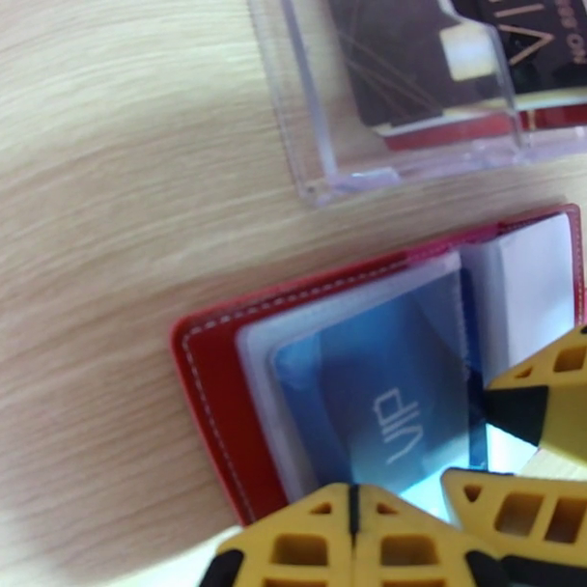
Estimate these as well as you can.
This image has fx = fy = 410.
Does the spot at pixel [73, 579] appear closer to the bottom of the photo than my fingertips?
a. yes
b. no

a

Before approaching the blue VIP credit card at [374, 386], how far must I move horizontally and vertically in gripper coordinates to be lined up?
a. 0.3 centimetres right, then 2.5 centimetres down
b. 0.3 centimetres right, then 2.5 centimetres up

b

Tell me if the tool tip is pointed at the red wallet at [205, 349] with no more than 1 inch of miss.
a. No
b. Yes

a

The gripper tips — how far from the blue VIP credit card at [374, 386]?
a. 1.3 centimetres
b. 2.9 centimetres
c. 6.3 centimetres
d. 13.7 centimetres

b

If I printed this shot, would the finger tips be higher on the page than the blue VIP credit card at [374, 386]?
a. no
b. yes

a

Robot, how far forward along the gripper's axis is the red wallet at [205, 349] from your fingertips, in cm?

0.7 centimetres

